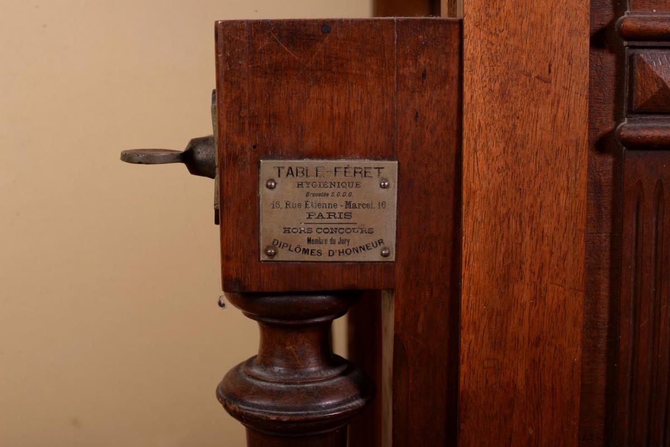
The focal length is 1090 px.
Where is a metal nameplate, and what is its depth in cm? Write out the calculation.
Pixel: (328, 211)
Edges: (261, 211), (395, 211)
Span in pixels = 395 - 261 = 134 px
True span ~ 5.8 cm
Depth = focal length * true span / span in pixels = 1090 * 5.8 / 134 = 47.2 cm
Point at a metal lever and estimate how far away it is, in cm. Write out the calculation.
Pixel: (188, 157)
Edges: (121, 155), (215, 157)
Span in pixels = sqrt((215 - 121)**2 + (157 - 155)**2) = 94 px
True span ~ 4.3 cm
Depth = focal length * true span / span in pixels = 1090 * 4.3 / 94 = 49.9 cm
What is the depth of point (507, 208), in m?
0.471
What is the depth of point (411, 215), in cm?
47.2
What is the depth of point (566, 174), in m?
0.471
